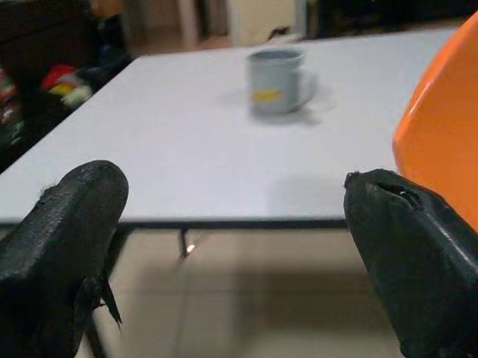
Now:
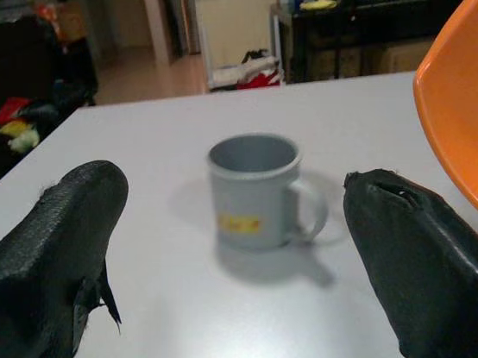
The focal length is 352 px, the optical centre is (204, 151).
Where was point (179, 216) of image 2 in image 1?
[226, 113]
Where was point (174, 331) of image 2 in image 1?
[229, 159]
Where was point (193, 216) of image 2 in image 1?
[237, 112]
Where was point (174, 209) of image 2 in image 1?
[223, 109]
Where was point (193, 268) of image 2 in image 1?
[239, 135]
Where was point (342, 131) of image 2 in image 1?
[349, 69]
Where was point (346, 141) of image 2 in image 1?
[351, 74]
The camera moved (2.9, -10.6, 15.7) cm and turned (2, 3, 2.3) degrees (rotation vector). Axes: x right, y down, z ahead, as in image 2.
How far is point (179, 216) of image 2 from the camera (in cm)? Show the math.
Match in image 1: (226, 113)
Lens distortion: small
Corrected for the turn = (226, 113) rotated by (-2, -3, -2.3) degrees = (206, 125)
Disparity in y = 125 - 216 = -91 px
Pixels from centre = 125 - 151 = -26 px
Depth = (focal length * move down - pixels from centre * move ahead) / disparity = (352 * (-10.6) - (-26) * 15.7) / (-91) = (-3731.2 - (-408.2)) / (-91) = -3323 / (-91) = 36.5 cm
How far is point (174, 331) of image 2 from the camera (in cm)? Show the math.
Match in image 1: (229, 159)
Lens distortion: small
Corrected for the turn = (229, 159) rotated by (-2, -3, -2.3) degrees = (211, 171)
Disparity in y = 171 - 331 = -160 px
Pixels from centre = 171 - 151 = 20 px
Depth = (focal length * move down - pixels from centre * move ahead) / disparity = (352 * (-10.6) - 20 * 15.7) / (-160) = (-3731.2 - 314) / (-160) = -4045.2 / (-160) = 25.3 cm
